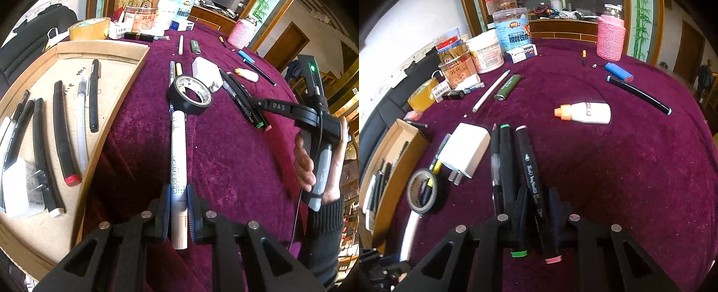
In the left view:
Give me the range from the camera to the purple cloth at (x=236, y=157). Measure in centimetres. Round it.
Approximately 17 cm.
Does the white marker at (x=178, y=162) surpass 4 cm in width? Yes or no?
No.
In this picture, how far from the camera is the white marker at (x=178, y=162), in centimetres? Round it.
Approximately 13 cm.
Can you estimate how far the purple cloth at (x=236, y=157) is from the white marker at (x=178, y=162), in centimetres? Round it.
Approximately 9 cm.
